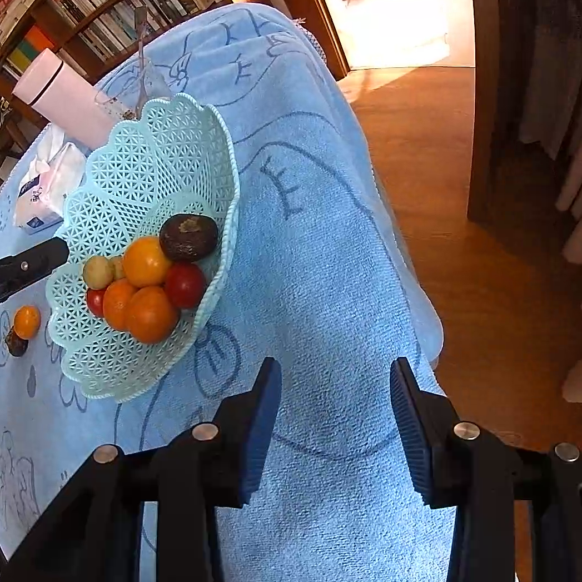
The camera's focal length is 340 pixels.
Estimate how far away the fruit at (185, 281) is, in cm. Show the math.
Real span ≈ 2.8 cm
Opposite edges: (179, 308), (190, 263)
Apparent span = √((190 − 179)² + (308 − 263)²) = 46 px
Depth = focal length × real span / apparent span = 340 × 2.8 / 46 = 20.7 cm
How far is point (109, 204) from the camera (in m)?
0.251
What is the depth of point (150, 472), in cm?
6.6
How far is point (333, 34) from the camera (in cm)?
111.8
